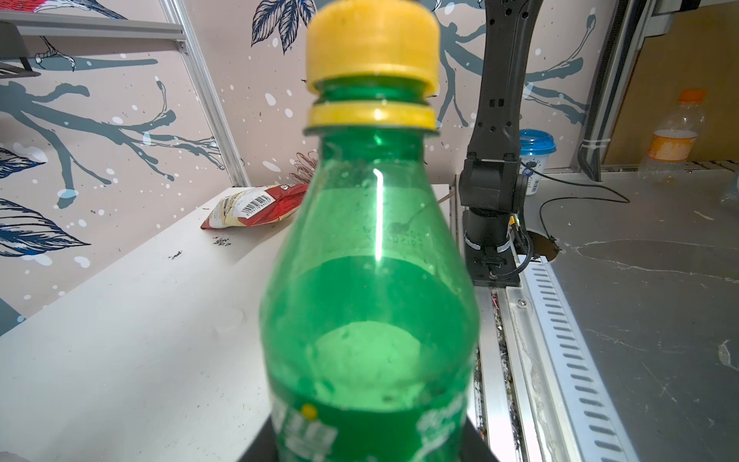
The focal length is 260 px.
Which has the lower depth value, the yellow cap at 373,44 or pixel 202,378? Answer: yellow cap at 373,44
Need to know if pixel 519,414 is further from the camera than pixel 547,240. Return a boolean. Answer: false
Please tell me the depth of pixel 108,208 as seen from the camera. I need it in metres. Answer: 0.592
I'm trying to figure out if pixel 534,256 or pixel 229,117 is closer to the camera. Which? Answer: pixel 534,256
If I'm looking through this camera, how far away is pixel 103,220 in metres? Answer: 0.584
